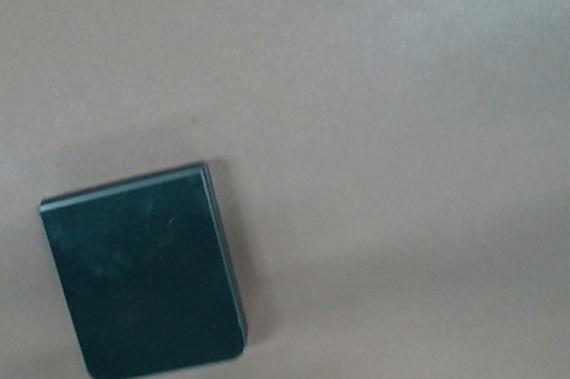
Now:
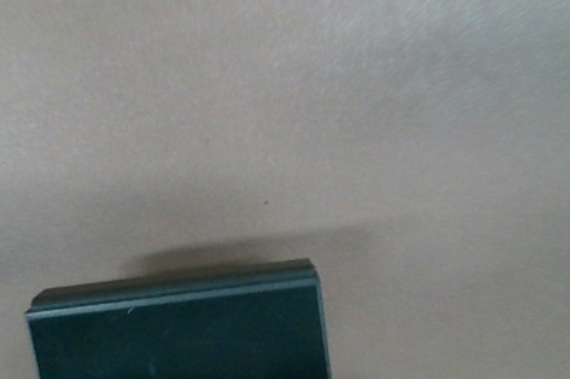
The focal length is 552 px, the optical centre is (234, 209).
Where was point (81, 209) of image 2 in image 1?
[61, 136]
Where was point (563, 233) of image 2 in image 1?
[422, 131]
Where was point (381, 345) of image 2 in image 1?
[288, 227]
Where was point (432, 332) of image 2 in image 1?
[327, 216]
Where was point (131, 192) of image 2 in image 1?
[94, 121]
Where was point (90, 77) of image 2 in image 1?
[60, 40]
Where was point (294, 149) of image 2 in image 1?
[209, 81]
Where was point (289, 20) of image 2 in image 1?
out of view
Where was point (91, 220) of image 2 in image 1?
[68, 144]
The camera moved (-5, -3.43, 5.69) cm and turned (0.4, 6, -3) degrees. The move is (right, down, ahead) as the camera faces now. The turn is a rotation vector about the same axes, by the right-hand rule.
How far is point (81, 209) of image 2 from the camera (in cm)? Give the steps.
Same point in image 1: (61, 136)
Lens distortion: small
With the camera's turn undone = (61, 136) rotated by (-0.4, -6, 3) degrees = (0, 126)
Disparity in y = 126 - 209 = -83 px
Pixels from centre = 126 - 209 = -83 px
Depth = (focal length * move down - pixels from centre * move ahead) / disparity = (552 * (-3.43) - (-83) * 5.69) / (-83) = (-1893.36 - (-472.27)) / (-83) = -1421.09 / (-83) = 17.1 cm
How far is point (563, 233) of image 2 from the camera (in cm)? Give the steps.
Same point in image 1: (422, 131)
Lens distortion: small
With the camera's turn undone = (422, 131) rotated by (-0.4, -6, 3) degrees = (363, 145)
Disparity in x = 363 - 563 = -200 px
Pixels from centre = 363 - 234 = 129 px
Depth = (focal length * move right - pixels from centre * move ahead) / disparity = (552 * (-5) - 129 * 5.69) / (-200) = (-2760 - 734.01) / (-200) = -3494.01 / (-200) = 17.5 cm
